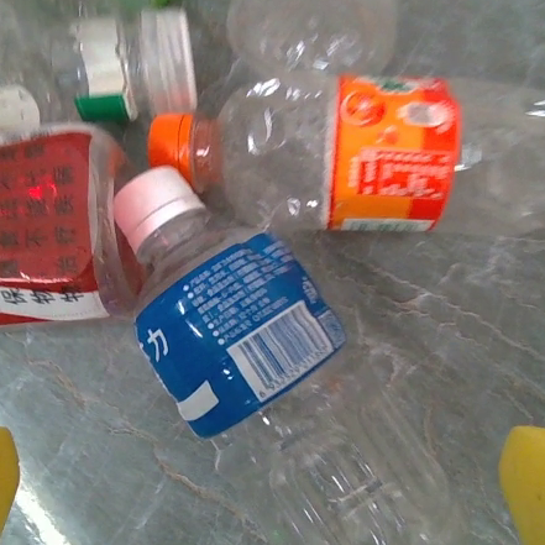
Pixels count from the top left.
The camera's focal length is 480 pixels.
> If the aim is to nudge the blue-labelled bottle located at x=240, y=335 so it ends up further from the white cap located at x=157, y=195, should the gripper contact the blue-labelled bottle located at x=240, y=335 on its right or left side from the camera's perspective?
Left.
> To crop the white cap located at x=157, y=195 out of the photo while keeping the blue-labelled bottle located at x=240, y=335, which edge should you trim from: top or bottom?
Top.
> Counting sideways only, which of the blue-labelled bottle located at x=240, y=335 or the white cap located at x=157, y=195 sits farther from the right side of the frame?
The white cap.
